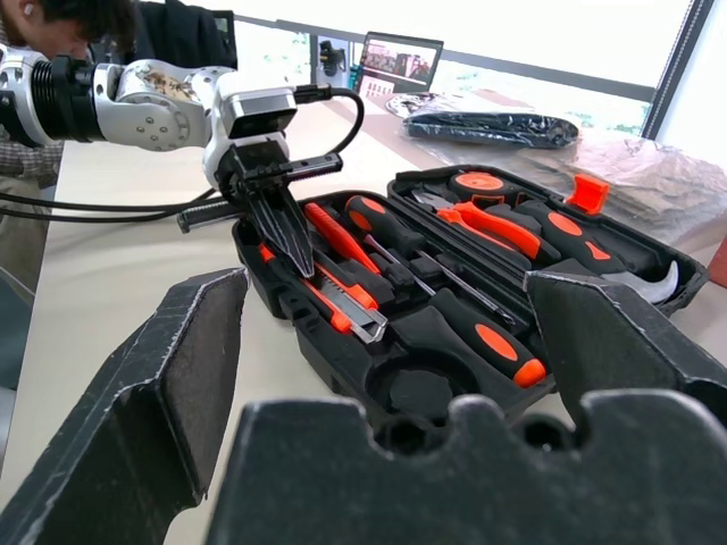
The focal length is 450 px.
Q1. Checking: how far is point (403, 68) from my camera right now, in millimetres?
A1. Maybe 1092 mm.

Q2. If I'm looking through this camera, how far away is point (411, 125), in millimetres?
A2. Depth: 626 mm.

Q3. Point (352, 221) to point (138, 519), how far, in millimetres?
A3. Estimated: 327 mm.

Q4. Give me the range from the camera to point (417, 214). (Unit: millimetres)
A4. Depth: 374 mm.

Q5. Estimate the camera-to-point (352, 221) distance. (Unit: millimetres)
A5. 378 mm, roughly.

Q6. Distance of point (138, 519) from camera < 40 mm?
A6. no

